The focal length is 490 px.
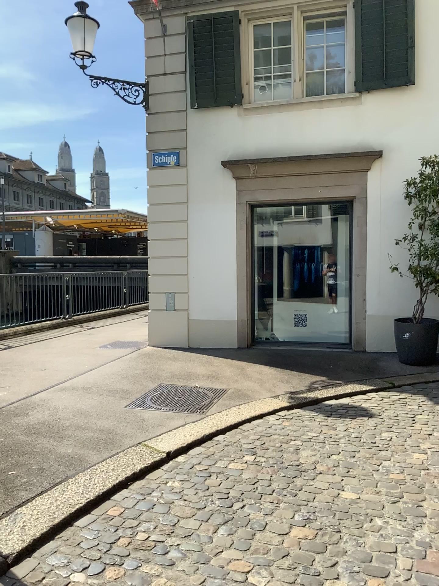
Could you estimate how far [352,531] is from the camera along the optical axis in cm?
255

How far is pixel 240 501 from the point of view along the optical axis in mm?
2932

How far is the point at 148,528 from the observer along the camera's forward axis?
268cm

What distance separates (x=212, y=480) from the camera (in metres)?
3.22

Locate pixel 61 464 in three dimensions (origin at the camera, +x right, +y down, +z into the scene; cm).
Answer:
(-109, 119, 336)

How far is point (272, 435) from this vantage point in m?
4.01

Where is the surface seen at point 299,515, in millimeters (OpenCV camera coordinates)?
(443, 1252, 2736)

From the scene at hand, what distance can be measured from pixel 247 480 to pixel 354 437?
1.09 m

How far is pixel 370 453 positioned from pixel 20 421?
2.80m

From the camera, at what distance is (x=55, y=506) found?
2912 mm

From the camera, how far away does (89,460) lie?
3.44 metres

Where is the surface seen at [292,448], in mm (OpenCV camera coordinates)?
(546, 1187, 3689)

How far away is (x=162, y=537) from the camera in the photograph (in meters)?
2.59

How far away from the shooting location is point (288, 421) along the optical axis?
4.31 m
